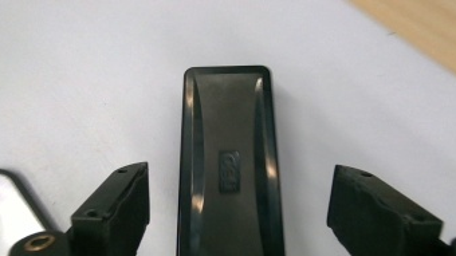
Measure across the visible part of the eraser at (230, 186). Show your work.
Physical span ≈ 4.7 cm
Endpoints: (180, 186), (278, 186)
Apparent span = 278 − 180 = 98 px
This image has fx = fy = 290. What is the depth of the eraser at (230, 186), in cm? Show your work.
Depth = focal length × physical span ÷ apparent span = 290 × 4.7 ÷ 98 = 13.9 cm
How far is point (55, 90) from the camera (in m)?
0.19
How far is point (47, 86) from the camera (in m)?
0.20
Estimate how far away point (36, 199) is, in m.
0.17
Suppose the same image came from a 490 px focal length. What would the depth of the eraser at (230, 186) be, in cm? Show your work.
Depth = focal length × physical span ÷ apparent span = 490 × 4.7 ÷ 98 = 23.5 cm
